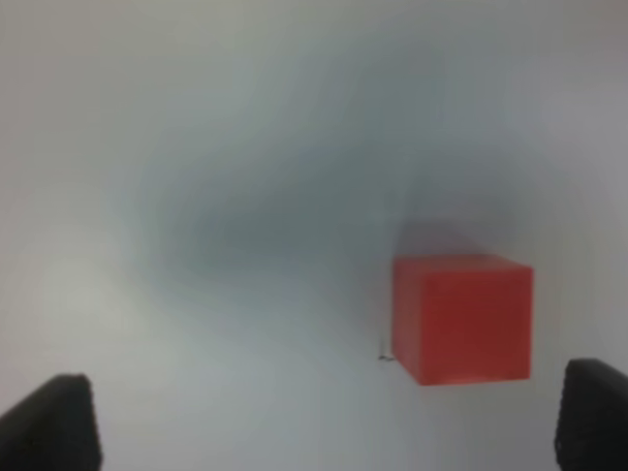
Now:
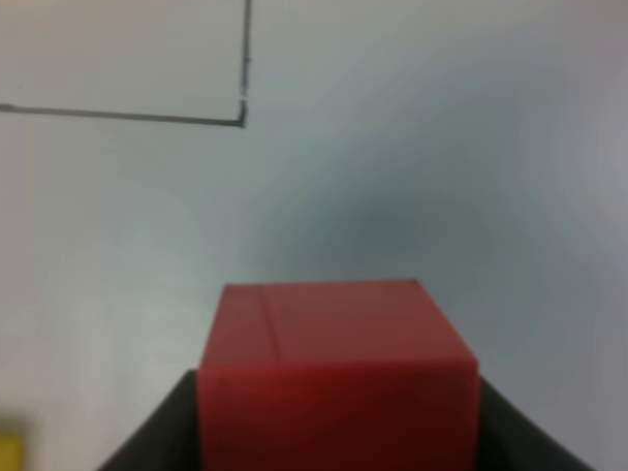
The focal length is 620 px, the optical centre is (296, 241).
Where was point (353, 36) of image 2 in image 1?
out of view
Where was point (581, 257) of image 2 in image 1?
[286, 123]
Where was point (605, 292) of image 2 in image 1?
[314, 156]
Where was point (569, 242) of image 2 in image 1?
[273, 108]
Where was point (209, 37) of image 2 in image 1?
out of view
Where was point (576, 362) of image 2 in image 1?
[294, 229]
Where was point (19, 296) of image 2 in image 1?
out of view
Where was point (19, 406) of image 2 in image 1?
out of view
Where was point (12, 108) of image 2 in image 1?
out of view
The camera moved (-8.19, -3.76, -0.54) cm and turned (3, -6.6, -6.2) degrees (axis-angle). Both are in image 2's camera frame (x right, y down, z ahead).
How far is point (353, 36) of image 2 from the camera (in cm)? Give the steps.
Match in image 1: out of view, so can't triangulate
Estimated depth ~ 23.9 cm
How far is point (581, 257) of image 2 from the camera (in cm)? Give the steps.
Match in image 1: (286, 123)
Lens distortion: small
Without the rotation = (286, 123) rotated by (-3, 6.6, 6.2) degrees = (368, 159)
Parallax in x = 368 - 581 = -213 px
Pixels from centre = 368 - 296 = 72 px
Depth = (focal length * move right - pixels from centre * move ahead) / parallax = (620 * (-8.19) - 72 * (-0.54)) / (-213) = (-5077.8 - (-38.88)) / (-213) = -5038.92 / (-213) = 23.7 cm
